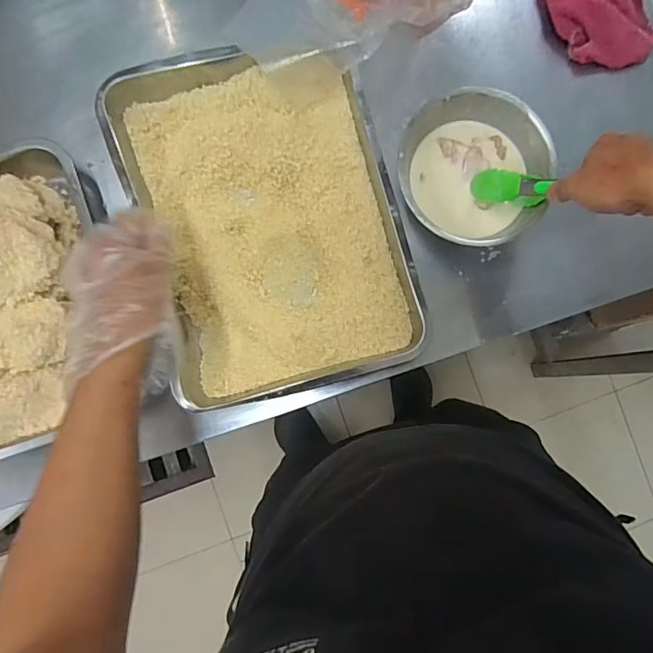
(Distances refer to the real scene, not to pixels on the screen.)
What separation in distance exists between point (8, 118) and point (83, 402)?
0.389 m

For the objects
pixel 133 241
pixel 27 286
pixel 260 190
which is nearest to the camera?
pixel 133 241

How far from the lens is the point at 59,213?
1.949ft

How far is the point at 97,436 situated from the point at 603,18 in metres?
0.709

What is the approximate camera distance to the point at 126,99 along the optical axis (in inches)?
23.33

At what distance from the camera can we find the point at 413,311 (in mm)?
570

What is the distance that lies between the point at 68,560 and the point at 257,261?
1.164ft

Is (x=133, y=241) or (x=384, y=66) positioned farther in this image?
(x=384, y=66)

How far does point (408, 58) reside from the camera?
630 millimetres

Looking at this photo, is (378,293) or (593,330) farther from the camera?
(593,330)

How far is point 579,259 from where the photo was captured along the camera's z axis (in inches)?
23.20

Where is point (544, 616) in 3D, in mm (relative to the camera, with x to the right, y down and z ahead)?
(104, 138, 219)

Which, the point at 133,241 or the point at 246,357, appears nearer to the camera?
the point at 133,241

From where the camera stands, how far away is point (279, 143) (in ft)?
1.945

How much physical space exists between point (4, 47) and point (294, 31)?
1.101 ft

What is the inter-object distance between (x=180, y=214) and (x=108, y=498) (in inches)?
12.95

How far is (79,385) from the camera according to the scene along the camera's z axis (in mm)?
424

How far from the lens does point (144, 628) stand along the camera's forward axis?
129.6 cm

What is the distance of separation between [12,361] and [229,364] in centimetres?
21.4

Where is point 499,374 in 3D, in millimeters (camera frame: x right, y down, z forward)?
(559, 156, 1537)

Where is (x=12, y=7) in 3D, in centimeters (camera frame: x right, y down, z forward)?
(-35.6, -36.5, 63.2)

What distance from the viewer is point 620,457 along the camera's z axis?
1440 mm

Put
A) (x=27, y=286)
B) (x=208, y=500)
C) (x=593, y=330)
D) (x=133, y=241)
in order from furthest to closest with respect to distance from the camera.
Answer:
(x=208, y=500), (x=593, y=330), (x=27, y=286), (x=133, y=241)
